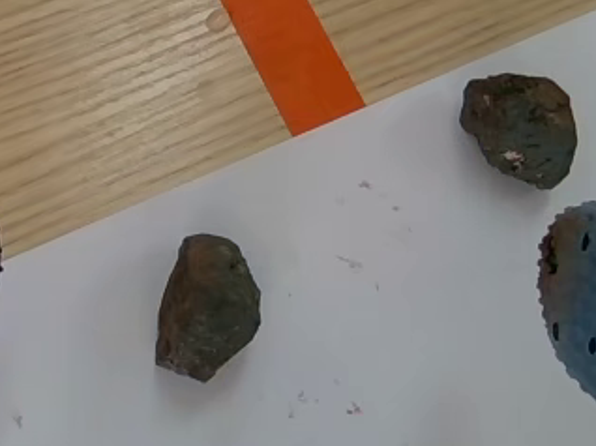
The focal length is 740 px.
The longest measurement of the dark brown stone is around 0.03 m.
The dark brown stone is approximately 0.02 m in width.
